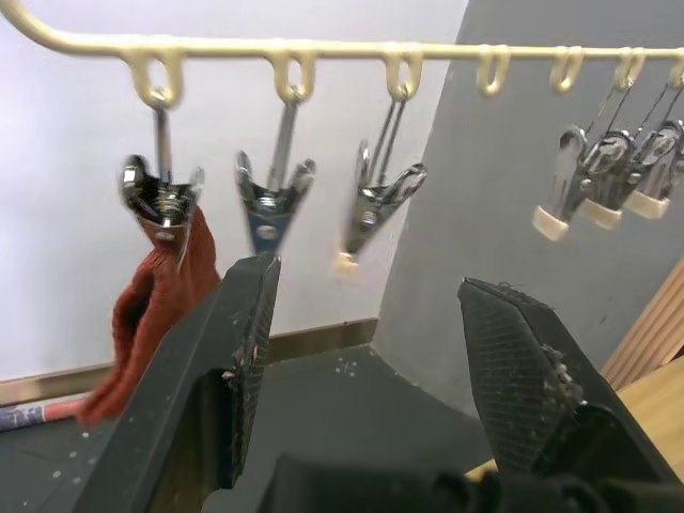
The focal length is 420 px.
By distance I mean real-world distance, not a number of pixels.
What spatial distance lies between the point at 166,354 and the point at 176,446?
0.016 metres

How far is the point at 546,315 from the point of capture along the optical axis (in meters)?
0.080

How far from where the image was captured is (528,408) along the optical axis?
0.072 metres

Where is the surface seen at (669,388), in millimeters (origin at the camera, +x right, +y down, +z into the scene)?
(346, 142, 436)

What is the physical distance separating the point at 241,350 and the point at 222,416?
0.036ft

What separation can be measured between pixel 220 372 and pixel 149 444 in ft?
0.043

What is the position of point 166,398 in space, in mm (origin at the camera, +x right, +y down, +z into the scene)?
(-25, 21, 60)

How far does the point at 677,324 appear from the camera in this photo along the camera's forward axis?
515 millimetres

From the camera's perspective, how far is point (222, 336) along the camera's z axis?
0.068 metres

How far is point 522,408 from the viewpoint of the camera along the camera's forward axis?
2.92 inches

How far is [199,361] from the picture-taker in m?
0.064

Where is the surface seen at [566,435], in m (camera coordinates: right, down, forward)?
(0.035, 0.029, 0.065)

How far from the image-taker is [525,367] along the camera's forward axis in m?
0.074

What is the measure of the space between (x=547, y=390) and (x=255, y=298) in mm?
52

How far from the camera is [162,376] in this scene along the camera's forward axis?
63 millimetres

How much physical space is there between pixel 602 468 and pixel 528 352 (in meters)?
0.020

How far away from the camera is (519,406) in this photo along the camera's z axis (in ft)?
0.246
